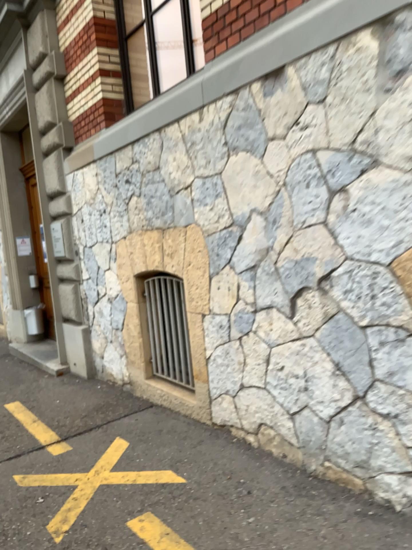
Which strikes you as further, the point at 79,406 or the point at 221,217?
the point at 79,406

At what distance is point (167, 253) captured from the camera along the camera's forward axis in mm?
3719

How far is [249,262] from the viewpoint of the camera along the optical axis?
9.49 ft

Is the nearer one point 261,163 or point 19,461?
point 261,163

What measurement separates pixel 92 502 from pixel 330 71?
103 inches

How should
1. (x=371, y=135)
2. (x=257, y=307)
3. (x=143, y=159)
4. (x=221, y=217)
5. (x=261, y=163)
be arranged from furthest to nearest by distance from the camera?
(x=143, y=159) → (x=221, y=217) → (x=257, y=307) → (x=261, y=163) → (x=371, y=135)

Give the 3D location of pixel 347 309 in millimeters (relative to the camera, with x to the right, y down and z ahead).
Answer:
(714, 202, 2309)

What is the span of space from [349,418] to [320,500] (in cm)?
44

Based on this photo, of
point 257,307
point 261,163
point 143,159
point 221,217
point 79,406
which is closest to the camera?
point 261,163

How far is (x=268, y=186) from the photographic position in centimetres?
264

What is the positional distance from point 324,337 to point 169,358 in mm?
1933

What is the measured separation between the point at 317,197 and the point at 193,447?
1888 millimetres

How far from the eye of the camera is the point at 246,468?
277cm

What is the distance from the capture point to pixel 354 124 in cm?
213

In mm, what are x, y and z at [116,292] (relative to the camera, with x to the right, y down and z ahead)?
(-901, 234, 4656)

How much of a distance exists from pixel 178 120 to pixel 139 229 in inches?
43.9

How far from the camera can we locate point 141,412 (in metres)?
4.02

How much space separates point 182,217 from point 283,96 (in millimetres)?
1266

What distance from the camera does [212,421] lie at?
3.45 m

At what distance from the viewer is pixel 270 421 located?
2.91 meters

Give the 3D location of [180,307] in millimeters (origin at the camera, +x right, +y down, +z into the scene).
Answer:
(-205, 315, 3803)

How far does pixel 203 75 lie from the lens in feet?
10.0

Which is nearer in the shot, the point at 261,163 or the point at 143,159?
the point at 261,163
